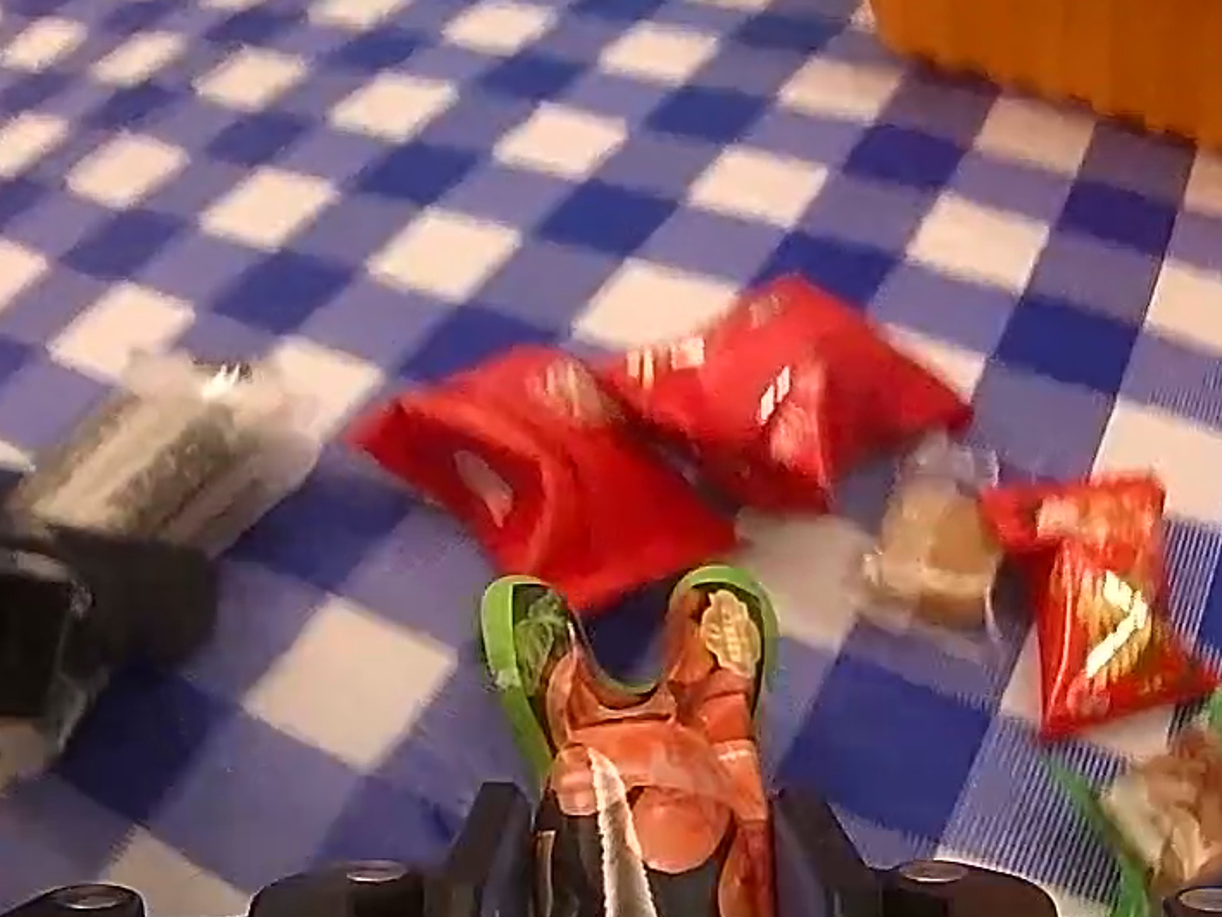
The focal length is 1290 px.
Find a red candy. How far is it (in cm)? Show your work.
Pixel: (522, 444)
Endpoints: (487, 553), (615, 405)
Apparent size = sqrt((615 - 487)^2 + (553 - 405)^2) = 196 px
True size ≈ 3.3 cm
Depth = focal length * true size / apparent size = 1290 * 3.3 / 196 = 21.7 cm
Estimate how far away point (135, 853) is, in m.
0.188
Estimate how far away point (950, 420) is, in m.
0.239
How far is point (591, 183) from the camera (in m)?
0.310
